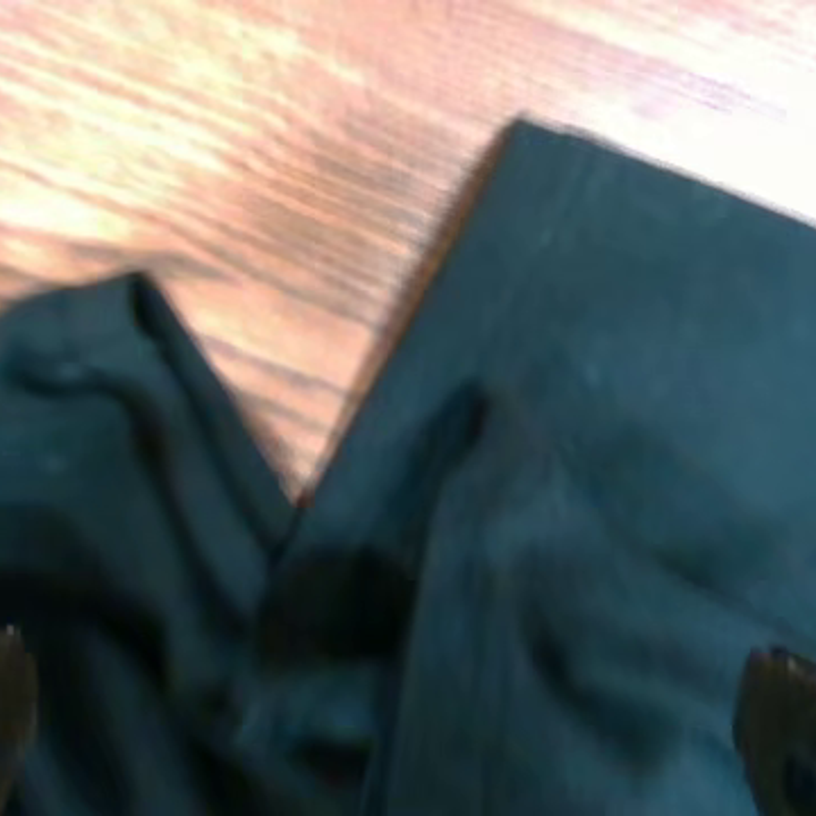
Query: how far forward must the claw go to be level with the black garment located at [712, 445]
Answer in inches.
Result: Around 3.5 in forward.
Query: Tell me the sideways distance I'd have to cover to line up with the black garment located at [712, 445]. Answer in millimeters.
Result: Maybe 80 mm to the right.
